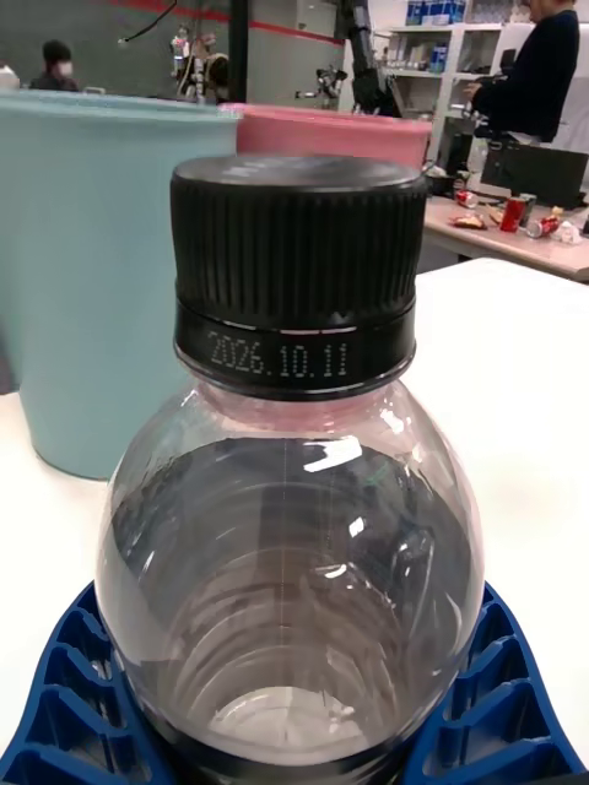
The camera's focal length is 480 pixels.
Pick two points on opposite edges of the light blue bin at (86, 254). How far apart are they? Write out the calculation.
Physical size: about 26.5 cm
Edges: (95, 477), (119, 98)
Size in the image = sqrt((119 - 95)^2 + (477 - 98)^2) = 380 px
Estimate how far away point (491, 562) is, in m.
0.292
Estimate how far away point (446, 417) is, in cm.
43.1
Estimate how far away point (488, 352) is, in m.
0.550
